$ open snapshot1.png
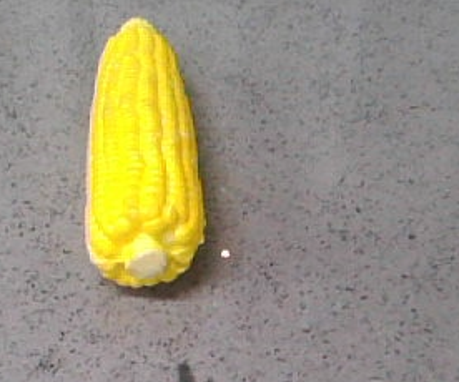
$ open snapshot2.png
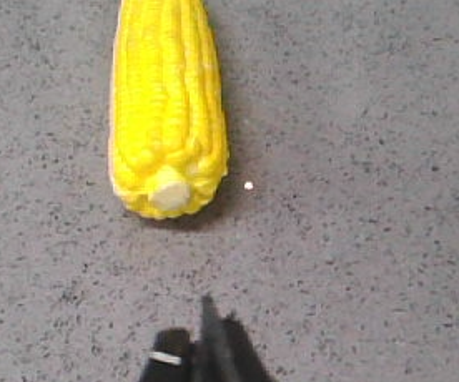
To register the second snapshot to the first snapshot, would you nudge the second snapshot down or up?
down
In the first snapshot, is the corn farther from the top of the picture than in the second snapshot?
yes
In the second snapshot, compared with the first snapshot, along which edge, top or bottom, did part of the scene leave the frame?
top
